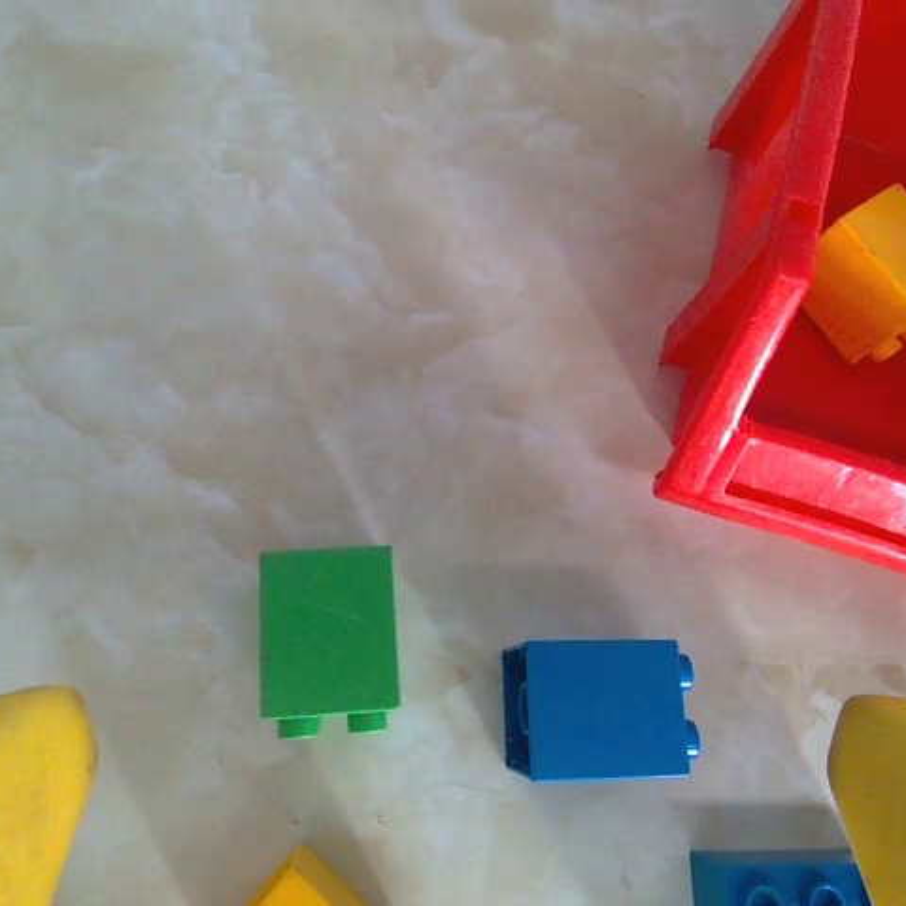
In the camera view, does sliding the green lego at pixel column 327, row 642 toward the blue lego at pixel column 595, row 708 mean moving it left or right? right
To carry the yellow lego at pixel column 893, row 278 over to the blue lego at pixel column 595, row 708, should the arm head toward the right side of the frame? no
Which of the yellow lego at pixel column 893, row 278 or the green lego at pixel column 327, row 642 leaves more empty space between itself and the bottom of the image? the yellow lego
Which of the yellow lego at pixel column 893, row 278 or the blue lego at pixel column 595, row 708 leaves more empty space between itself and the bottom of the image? the yellow lego
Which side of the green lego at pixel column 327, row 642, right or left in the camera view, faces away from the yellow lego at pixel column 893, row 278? left
